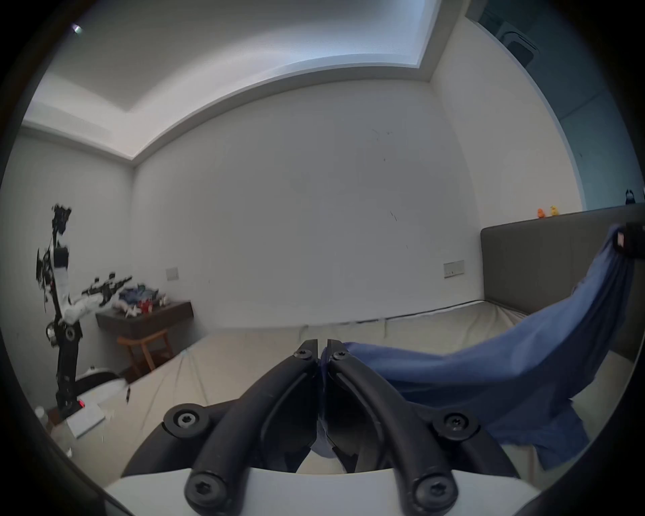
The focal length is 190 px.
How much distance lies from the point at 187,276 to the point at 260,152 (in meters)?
1.125

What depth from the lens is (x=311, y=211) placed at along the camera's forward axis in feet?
3.871

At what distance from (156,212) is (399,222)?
6.808ft

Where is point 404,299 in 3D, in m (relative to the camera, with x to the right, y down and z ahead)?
(0.523, 0.263, 1.139)

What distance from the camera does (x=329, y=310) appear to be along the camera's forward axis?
3.904 feet

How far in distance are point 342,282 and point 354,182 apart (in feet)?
2.096

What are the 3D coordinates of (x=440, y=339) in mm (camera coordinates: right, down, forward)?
(550, 378, 731)

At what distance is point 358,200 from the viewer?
3.769 ft

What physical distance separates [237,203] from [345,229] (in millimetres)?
770

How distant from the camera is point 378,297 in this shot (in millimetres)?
1156

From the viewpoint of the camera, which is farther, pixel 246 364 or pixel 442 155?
pixel 442 155

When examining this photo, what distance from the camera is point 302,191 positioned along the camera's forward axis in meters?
1.182

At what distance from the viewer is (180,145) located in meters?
1.272

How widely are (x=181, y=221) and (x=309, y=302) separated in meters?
1.232

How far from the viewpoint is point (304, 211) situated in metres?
1.184

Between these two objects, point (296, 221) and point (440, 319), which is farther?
point (296, 221)

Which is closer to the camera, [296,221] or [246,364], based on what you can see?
[246,364]

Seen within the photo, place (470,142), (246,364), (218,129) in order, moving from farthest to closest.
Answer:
(218,129) > (470,142) > (246,364)

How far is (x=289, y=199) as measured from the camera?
1.192m

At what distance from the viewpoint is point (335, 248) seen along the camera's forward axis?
46.18 inches

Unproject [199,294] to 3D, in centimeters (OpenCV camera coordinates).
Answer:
(-97.8, 28.5, 129.7)

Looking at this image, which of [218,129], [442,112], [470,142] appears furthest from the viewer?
[218,129]

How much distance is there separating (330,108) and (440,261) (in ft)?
4.457
